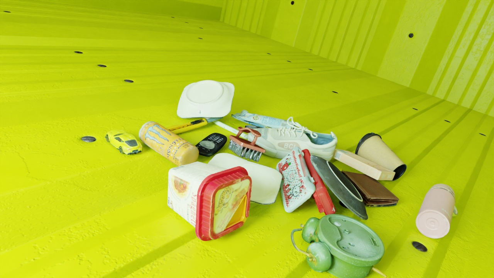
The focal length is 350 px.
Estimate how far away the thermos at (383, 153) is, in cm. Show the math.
Edges: (360, 139), (405, 171)
True size across the line of sight ≈ 15.8 cm
Size in the image = √((405 − 360)² + (171 − 139)²) = 55 px
Distance from the camera = focal length × true size / size in the image = 350 × 15.8 / 55 = 100.5 cm
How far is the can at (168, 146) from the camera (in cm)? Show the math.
Edges: (141, 127), (196, 161)
True size across the line of sight ≈ 14.6 cm
Size in the image = √((196 − 141)² + (161 − 127)²) = 65 px
Distance from the camera = focal length × true size / size in the image = 350 × 14.6 / 65 = 78.6 cm
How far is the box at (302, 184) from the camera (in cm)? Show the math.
Edges: (296, 147), (325, 214)
True size across the line of sight ≈ 16.3 cm
Size in the image = √((325 − 296)² + (214 − 147)²) = 73 px
Distance from the camera = focal length × true size / size in the image = 350 × 16.3 / 73 = 78.2 cm
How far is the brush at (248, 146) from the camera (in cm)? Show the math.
Edges: (229, 148), (264, 149)
True size across the line of sight ≈ 8.6 cm
Size in the image = √((264 − 229)² + (149 − 148)²) = 35 px
Distance from the camera = focal length × true size / size in the image = 350 × 8.6 / 35 = 86.0 cm
